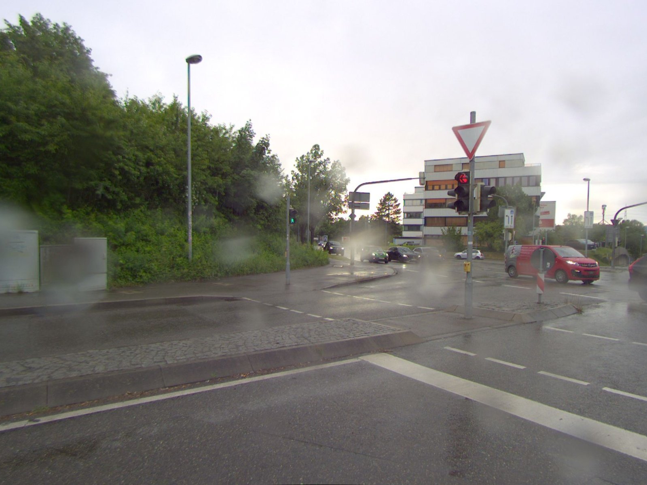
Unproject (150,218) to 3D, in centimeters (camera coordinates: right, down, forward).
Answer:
(-740, -98, 1696)

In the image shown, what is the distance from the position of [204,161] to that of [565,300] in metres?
16.5

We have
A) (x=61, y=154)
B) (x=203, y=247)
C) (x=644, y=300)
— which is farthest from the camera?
(x=203, y=247)

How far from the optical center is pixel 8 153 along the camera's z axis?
1257 cm

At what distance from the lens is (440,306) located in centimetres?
976

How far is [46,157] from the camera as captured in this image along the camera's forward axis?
13107mm

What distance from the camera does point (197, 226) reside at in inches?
727

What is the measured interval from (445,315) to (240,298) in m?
5.46

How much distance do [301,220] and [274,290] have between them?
4036 cm

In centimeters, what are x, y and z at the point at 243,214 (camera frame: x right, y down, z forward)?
(-484, -163, 2390)

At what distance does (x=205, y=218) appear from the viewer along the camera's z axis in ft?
65.4

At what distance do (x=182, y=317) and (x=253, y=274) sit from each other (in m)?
3.39

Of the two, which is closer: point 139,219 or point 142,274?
point 142,274

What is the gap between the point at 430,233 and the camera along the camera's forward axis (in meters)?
73.4

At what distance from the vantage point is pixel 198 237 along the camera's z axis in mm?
15966

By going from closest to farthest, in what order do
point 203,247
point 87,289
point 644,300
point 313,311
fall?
point 313,311 → point 87,289 → point 644,300 → point 203,247

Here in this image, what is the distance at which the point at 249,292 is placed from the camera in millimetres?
12012

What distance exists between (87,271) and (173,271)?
10.5 feet

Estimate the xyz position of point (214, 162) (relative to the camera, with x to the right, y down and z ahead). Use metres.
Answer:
(-5.84, -4.11, 21.28)

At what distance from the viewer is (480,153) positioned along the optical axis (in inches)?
330

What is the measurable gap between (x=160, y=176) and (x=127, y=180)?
155cm

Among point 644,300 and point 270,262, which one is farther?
point 270,262

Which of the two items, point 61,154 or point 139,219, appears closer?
point 61,154
